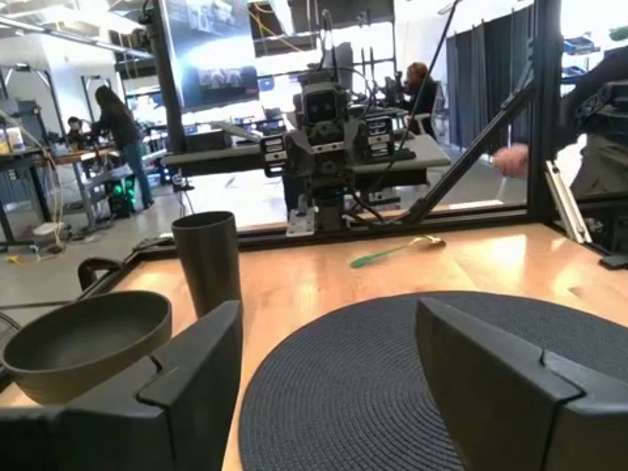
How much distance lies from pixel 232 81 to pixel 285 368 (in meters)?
1.236

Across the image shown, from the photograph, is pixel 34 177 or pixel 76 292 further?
pixel 34 177

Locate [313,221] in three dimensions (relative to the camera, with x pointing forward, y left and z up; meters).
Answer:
(0.820, 0.003, 0.026)

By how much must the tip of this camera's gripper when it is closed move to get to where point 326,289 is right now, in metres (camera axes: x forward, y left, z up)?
(0.477, -0.013, -0.055)

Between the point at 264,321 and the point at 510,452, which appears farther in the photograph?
the point at 264,321

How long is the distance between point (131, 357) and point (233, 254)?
0.191 metres

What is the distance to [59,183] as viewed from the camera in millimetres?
4479

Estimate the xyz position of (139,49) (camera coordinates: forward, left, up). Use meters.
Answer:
(5.175, 2.197, 2.340)

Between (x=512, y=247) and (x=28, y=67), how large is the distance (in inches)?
227.60

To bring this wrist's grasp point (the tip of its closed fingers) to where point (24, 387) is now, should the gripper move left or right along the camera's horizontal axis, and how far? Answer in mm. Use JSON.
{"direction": "left", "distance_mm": 237}

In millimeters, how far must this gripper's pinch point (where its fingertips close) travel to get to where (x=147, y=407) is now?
60

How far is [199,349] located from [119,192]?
17.488ft

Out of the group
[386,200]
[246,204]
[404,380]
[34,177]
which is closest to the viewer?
[404,380]

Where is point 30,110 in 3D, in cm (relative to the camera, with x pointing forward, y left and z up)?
(404.6, 284.3, 125.4)

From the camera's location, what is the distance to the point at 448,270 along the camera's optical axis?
2.000 ft

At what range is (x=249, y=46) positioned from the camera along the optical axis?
62.77 inches

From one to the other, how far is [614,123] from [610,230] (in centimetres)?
20.6

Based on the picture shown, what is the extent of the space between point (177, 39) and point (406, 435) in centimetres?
115.1

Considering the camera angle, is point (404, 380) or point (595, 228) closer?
point (404, 380)

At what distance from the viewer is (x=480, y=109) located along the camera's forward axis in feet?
15.384

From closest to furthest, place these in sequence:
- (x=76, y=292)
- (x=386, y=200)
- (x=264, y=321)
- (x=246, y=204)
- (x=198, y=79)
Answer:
(x=264, y=321) → (x=386, y=200) → (x=198, y=79) → (x=76, y=292) → (x=246, y=204)

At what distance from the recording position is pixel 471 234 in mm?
735

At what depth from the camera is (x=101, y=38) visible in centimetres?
502.0

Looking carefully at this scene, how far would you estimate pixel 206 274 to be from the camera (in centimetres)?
48.8

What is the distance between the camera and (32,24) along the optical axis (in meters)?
4.637

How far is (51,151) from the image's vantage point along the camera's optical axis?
4418 mm

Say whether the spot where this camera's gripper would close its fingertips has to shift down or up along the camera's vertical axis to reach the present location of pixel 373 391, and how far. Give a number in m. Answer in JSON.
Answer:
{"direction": "down", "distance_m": 0.116}
